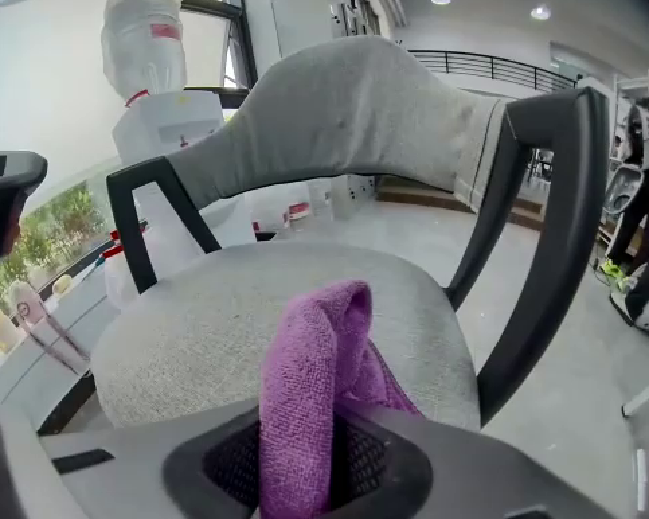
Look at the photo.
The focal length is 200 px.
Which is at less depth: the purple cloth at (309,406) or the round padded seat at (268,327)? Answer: the purple cloth
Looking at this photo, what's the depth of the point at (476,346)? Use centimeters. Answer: 60.9 cm
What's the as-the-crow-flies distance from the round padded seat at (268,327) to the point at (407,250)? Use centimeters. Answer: 119.9 cm
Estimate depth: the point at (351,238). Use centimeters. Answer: 141.2 cm
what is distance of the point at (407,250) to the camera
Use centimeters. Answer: 122.5 cm
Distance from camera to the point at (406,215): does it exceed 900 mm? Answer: yes
